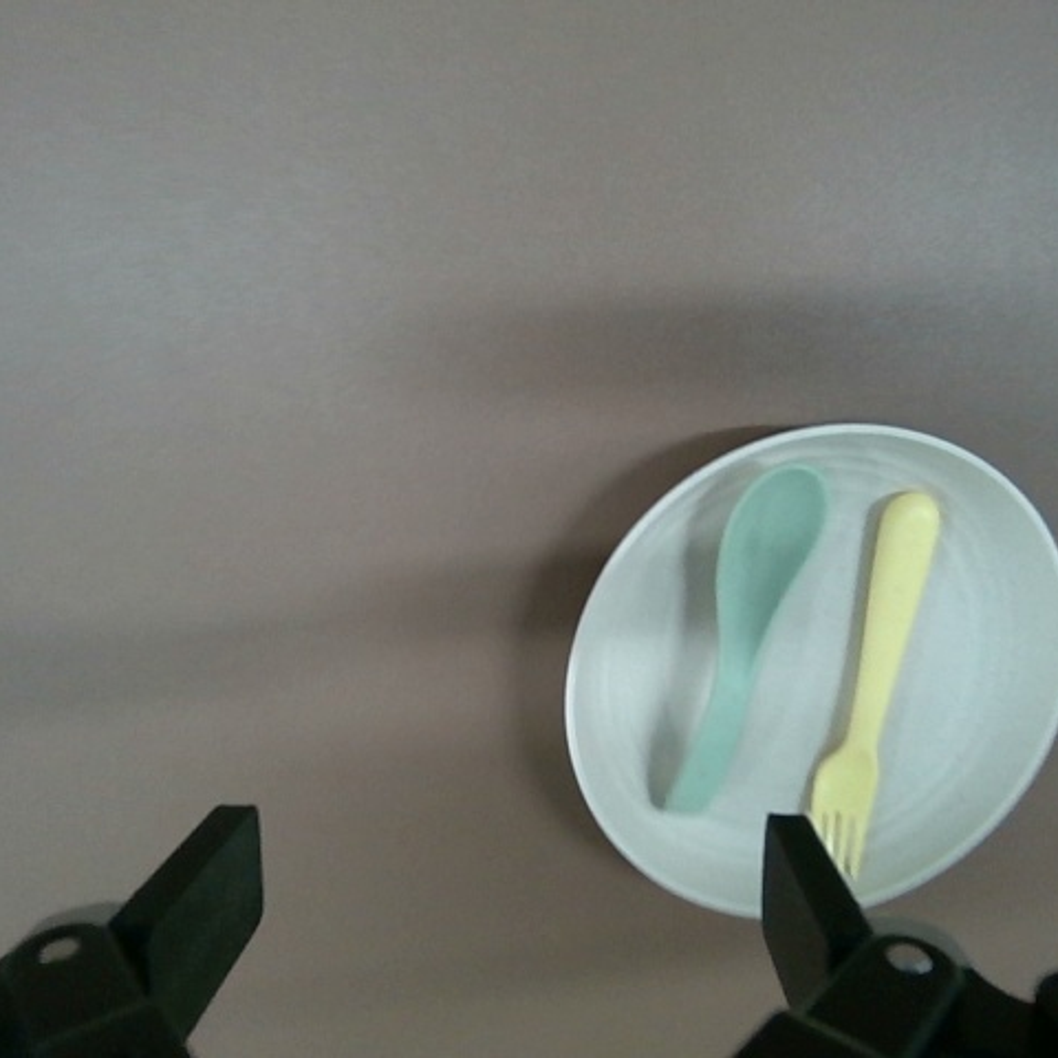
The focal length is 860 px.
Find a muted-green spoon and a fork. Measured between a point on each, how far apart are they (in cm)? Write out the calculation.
Muted-green spoon: pixel (776, 516), depth ≈ 30.6 cm
Fork: pixel (909, 523), depth ≈ 32.0 cm
Difference in the image plane ≈ 5.3 cm
Depth difference = 32.0 - 30.6 = 1.4 cm
Total distance = sqrt(difference in the image plane^2 + depth difference^2) = sqrt(5.3^2 + 1.4^2) = 5.5 cm
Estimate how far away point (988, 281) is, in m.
0.31
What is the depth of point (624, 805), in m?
0.33
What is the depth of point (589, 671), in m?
0.32
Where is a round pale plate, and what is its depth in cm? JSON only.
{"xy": [988, 671], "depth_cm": 34.8}
